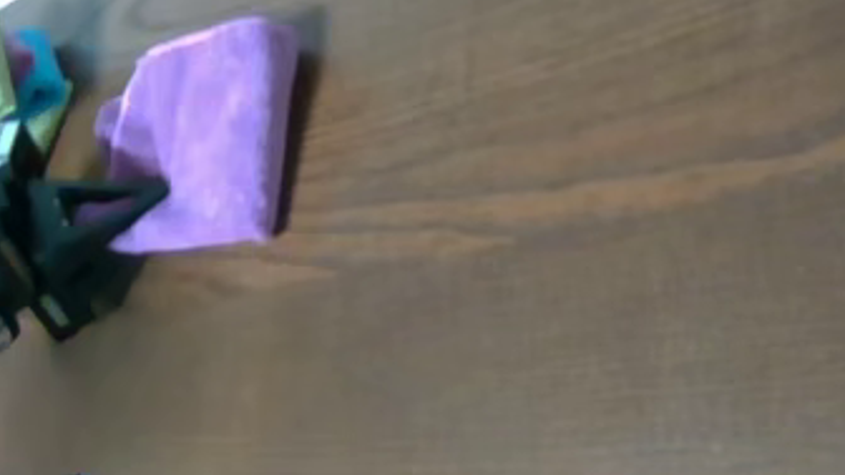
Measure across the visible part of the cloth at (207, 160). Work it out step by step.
True span ≈ 13.1 cm
Edge pixels: (193, 32), (217, 244)
Apparent span = √((217 - 193)² + (244 - 32)²) = 213 px
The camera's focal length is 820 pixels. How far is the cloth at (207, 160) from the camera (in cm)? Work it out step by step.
Depth = focal length · true span / apparent span = 820 · 13.1 / 213 = 50.4 cm
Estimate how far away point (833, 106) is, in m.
0.295
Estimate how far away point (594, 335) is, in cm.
32.0
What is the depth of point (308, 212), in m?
0.440
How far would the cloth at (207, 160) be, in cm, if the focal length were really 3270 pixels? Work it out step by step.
Depth = focal length · true span / apparent span = 3270 · 13.1 / 213 = 201.1 cm
